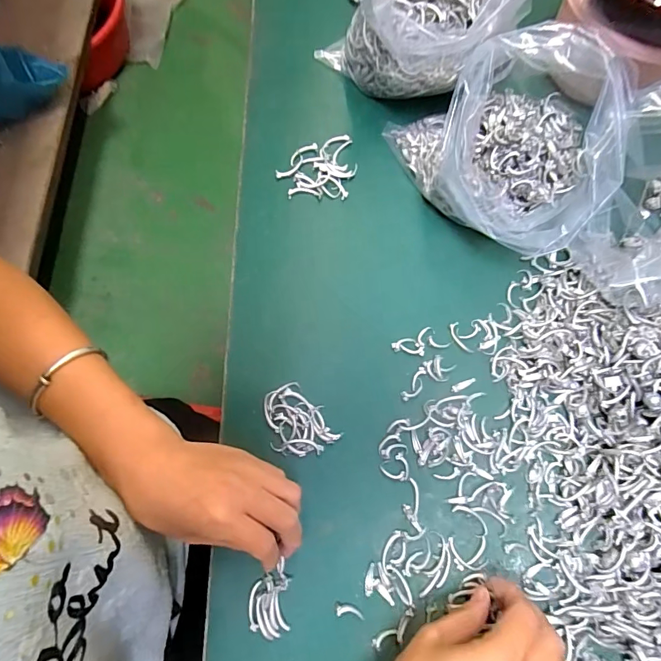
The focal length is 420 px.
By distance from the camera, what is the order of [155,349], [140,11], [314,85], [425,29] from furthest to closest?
[140,11]
[155,349]
[314,85]
[425,29]

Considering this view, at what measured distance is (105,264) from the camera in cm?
112.6

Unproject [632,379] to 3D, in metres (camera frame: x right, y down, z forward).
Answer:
(0.231, 0.038, 0.319)

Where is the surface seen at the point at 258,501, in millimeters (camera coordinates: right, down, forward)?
(-45, 108, 264)

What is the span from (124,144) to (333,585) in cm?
129.8

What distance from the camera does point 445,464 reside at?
32.4 cm

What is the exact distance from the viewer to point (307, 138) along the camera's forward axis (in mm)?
393

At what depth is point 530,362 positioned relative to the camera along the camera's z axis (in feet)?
1.142

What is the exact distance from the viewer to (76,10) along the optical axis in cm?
106.9

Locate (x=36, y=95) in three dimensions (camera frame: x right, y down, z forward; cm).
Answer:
(-64.4, -51.4, 91.4)

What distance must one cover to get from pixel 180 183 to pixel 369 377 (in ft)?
3.472

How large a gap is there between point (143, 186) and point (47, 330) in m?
1.018

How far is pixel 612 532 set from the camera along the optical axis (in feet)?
1.023

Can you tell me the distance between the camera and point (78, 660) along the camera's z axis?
214 mm

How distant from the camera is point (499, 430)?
1.088ft

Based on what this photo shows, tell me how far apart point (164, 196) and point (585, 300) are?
1131mm

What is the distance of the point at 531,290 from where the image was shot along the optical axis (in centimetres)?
36.6

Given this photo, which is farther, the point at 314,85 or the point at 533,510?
the point at 314,85

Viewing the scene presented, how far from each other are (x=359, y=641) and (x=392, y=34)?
46.5 cm

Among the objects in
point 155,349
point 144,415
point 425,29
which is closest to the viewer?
point 144,415

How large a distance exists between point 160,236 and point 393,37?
954 millimetres

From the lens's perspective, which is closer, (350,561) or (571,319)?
(350,561)

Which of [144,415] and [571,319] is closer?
[144,415]
